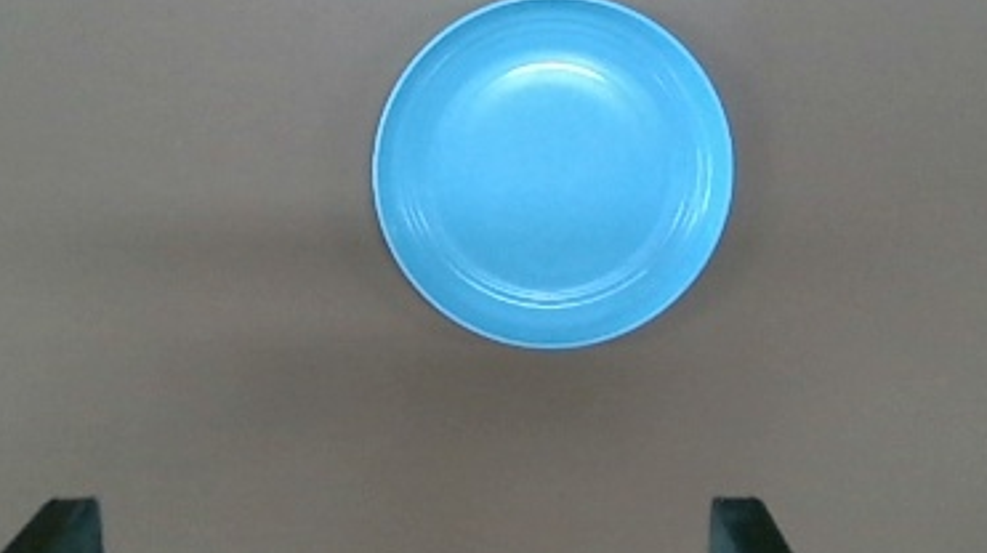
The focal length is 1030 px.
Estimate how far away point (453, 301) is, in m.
0.575
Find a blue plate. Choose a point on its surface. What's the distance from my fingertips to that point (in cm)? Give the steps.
Where the fingertips would meet: at (409, 520), depth: about 16.4 cm
Blue plate: at (552, 160), depth: about 58.2 cm
Forward = object depth - fingertip depth = 58.2 - 16.4 = 41.8 cm
Right of the fingertips: about 5.4 cm
Down from the fingertips: about -4.6 cm
Straight-line distance = sqrt(forward^2 + right^2 + down^2) = sqrt(41.8^2 + 5.4^2 + (-4.6)^2) = 42.4 cm
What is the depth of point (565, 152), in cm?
58.1
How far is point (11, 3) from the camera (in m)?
0.575
